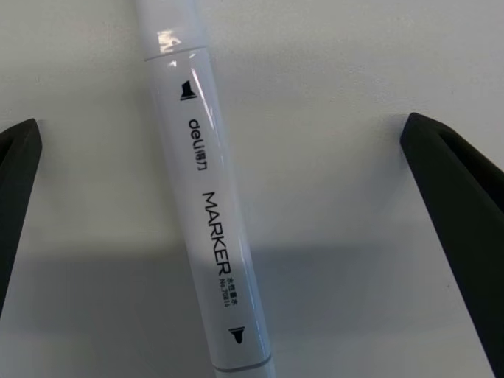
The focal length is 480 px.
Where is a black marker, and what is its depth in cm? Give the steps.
Pixel: (193, 166)
Edge pixels: (165, 157), (224, 145)
Size in pixels = √((224 - 165)² + (157 - 145)²) = 60 px
Real size ≈ 1.5 cm
Depth = focal length × real size / size in pixels = 480 × 1.5 / 60 = 12.0 cm
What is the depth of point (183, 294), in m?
0.133
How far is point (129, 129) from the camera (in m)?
0.128
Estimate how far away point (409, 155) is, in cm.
12.3
